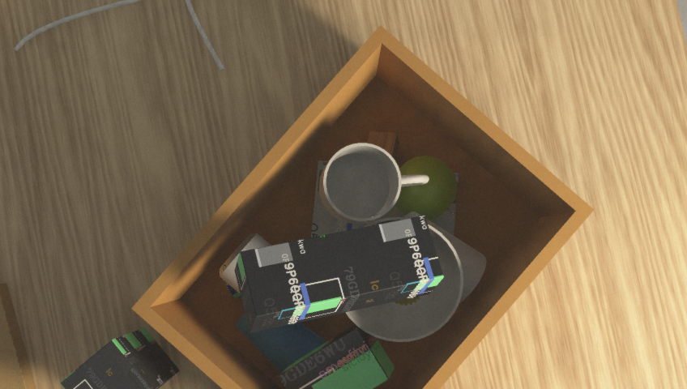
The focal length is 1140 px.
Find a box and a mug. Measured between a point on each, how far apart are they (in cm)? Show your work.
Box: pixel (341, 364), depth ~ 126.0 cm
Mug: pixel (363, 183), depth ~ 134.2 cm
Gap across the image ~ 20.2 cm
Depth gap = 134.2 - 126.0 = 8.2 cm
Straight-line distance = sqrt(gap across the image**2 + depth gap**2) = sqrt(20.2**2 + 8.2**2) = 21.8 cm
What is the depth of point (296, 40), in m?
1.44
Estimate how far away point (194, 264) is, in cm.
127.2
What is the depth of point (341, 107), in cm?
136.6
